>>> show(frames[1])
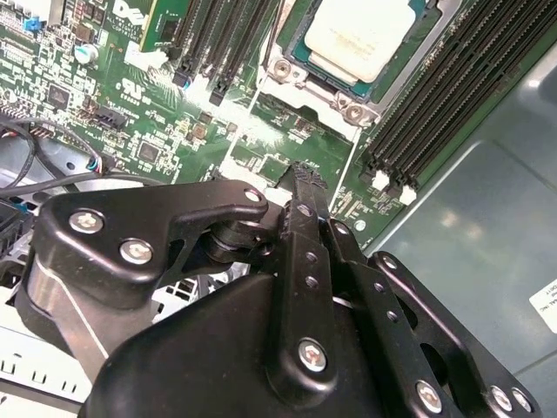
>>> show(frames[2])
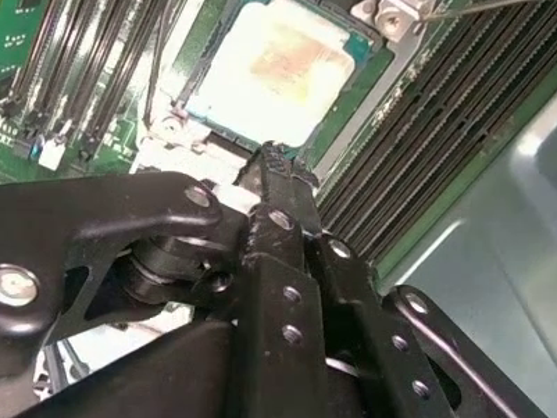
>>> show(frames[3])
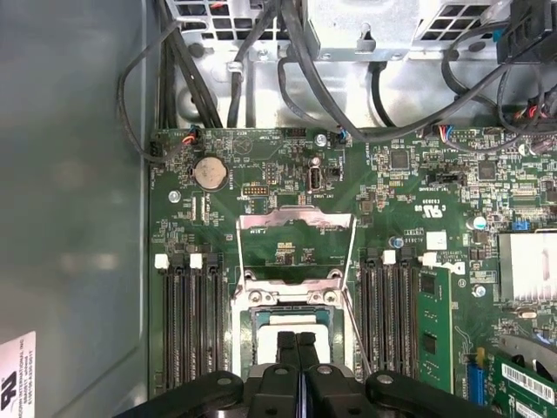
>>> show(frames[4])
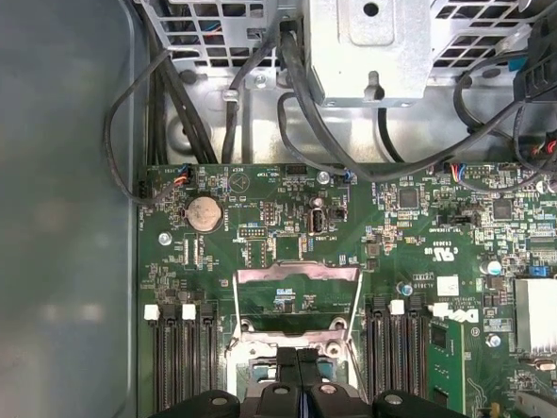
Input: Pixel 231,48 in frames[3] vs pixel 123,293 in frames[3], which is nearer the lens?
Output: Pixel 123,293 in frames[3]
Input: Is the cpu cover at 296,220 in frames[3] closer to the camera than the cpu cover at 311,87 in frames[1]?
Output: Nope
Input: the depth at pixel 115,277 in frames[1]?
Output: 0.064 m
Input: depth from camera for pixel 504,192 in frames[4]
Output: 0.230 m
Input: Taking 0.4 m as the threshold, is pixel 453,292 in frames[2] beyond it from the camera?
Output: Nope
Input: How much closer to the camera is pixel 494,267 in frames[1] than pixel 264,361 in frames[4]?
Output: 0.058 m
